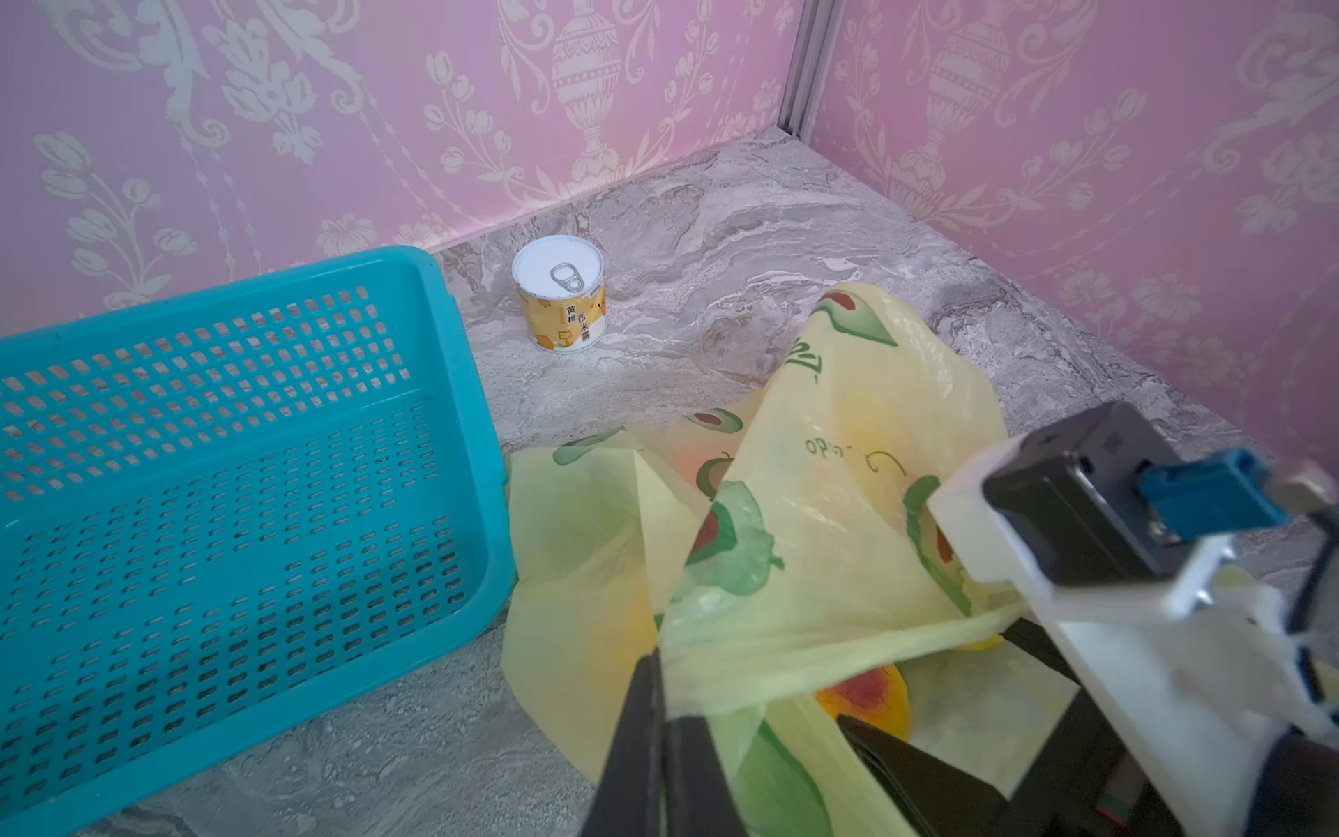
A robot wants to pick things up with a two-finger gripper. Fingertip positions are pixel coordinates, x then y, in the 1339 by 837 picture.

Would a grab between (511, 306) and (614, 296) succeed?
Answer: Yes

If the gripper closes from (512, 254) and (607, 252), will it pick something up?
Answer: No

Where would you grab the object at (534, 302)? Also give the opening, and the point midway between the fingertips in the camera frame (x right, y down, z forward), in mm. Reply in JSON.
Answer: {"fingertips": [[510, 303], [614, 287]], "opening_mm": 90, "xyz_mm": [-89, -95, 413]}

